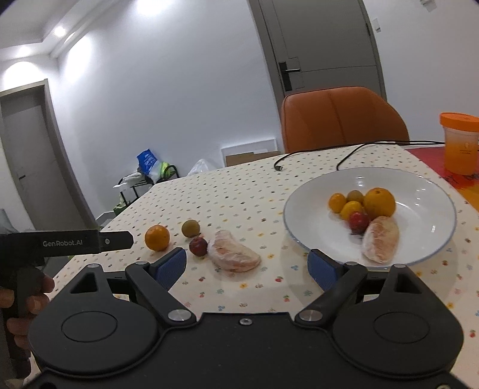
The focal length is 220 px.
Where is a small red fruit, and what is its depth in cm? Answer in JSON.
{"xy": [198, 246], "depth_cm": 27.5}
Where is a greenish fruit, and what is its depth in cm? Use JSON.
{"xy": [190, 228], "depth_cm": 32.0}
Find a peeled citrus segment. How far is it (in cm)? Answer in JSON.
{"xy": [234, 253], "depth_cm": 24.2}
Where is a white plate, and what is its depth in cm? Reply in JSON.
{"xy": [419, 239], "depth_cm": 18.3}
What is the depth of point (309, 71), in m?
1.425
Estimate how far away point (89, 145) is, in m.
2.055
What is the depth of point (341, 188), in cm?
30.0
